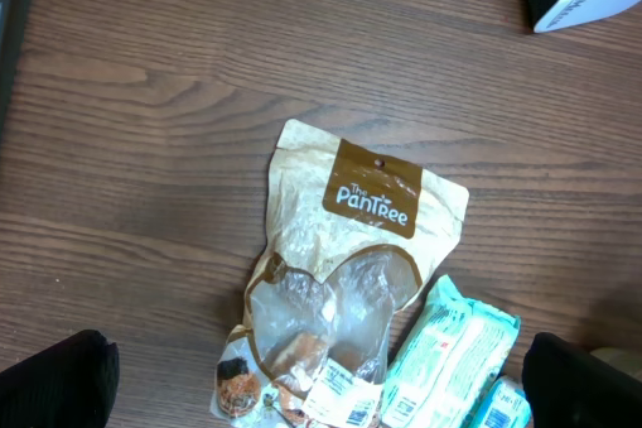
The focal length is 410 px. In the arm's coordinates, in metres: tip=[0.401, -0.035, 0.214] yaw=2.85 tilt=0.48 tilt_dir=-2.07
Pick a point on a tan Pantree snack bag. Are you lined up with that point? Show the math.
Tan Pantree snack bag: pixel (366, 214)
Spot straight below the gripper: (277, 261)
Offset right in the image ≈ 0.061 m
Offset up in the image ≈ 0.034 m
Image right, in the arm's axes = (cos(yaw), sin(yaw)) = (cos(2.85), sin(2.85)) = (-0.958, 0.287)
Image up, in the arm's axes = (-sin(yaw), cos(yaw)) = (-0.287, -0.958)
Move = offset right · image right + offset up · image up = 0.061 · (-0.958, 0.287) + 0.034 · (-0.287, -0.958) = (-0.068, -0.015) m
New position = tip + move = (0.401, -0.035) + (-0.068, -0.015) = (0.333, -0.050) m
Distance to move = √((-0.068)² + (-0.015)²) = 0.070 m
Lined up (within 0.02 m)? 0.070 ≥ 0.02, so no
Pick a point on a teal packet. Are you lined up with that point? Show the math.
Teal packet: pixel (453, 352)
Spot straight below the gripper: (277, 261)
Offset right in the image ≈ 0.131 m
Offset up in the image ≈ -0.068 m
Image right, in the arm's axes = (cos(yaw), sin(yaw)) = (cos(2.85), sin(2.85)) = (-0.958, 0.287)
Image up, in the arm's axes = (-sin(yaw), cos(yaw)) = (-0.287, -0.958)
Move = offset right · image right + offset up · image up = 0.131 · (-0.958, 0.287) + (-0.068) · (-0.287, -0.958) = (-0.106, 0.103) m
New position = tip + move = (0.401, -0.035) + (-0.106, 0.103) = (0.295, 0.068) m
Distance to move = √((-0.106)² + 0.103²) = 0.148 m
Lined up (within 0.02 m)? 0.148 ≥ 0.02, so no
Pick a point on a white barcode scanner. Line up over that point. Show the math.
White barcode scanner: pixel (565, 3)
Spot straight below the gripper: (277, 261)
Offset right in the image ≈ 0.199 m
Offset up in the image ≈ 0.184 m
Image right, in the arm's axes = (cos(yaw), sin(yaw)) = (cos(2.85), sin(2.85)) = (-0.958, 0.287)
Image up, in the arm's axes = (-sin(yaw), cos(yaw)) = (-0.287, -0.958)
Move = offset right · image right + offset up · image up = 0.199 · (-0.958, 0.287) + 0.184 · (-0.287, -0.958) = (-0.243, -0.119) m
New position = tip + move = (0.401, -0.035) + (-0.243, -0.119) = (0.158, -0.154) m
Distance to move = √((-0.243)² + (-0.119)²) = 0.271 m
Lined up before moving (within 0.02 m)? 0.271 ≥ 0.02, so no
